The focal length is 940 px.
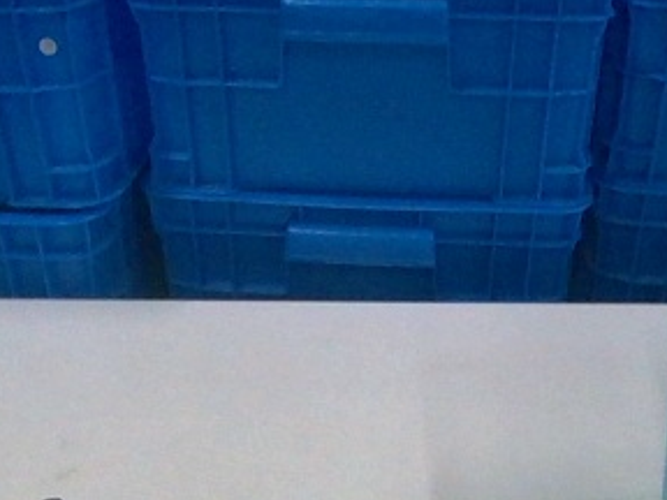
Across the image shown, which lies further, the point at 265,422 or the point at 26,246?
the point at 26,246

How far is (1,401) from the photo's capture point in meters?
0.541

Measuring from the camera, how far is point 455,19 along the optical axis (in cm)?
58.4

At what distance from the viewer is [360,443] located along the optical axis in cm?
50.1

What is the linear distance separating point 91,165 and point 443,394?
27.1 cm

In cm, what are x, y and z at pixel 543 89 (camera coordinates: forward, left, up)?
(60.5, -13.5, 10.3)

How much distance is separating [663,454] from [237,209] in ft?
1.085

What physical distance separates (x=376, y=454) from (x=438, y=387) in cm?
7.1

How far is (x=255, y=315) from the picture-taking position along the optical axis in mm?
616

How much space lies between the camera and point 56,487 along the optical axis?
1.562ft

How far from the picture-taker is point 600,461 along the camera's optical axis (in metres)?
0.478

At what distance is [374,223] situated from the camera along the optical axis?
0.653 meters

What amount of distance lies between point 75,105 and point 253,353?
7.53 inches

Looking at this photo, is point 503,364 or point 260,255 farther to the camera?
point 260,255

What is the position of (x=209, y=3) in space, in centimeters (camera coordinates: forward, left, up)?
(59.9, 7.6, 15.3)

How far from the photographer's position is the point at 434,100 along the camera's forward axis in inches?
24.18

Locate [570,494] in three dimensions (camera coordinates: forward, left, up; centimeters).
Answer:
(45.6, -11.8, -12.2)

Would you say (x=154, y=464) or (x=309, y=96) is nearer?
(x=154, y=464)

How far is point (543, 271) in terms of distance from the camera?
0.666m

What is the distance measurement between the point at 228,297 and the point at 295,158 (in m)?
0.126

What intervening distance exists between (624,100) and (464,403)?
0.256m
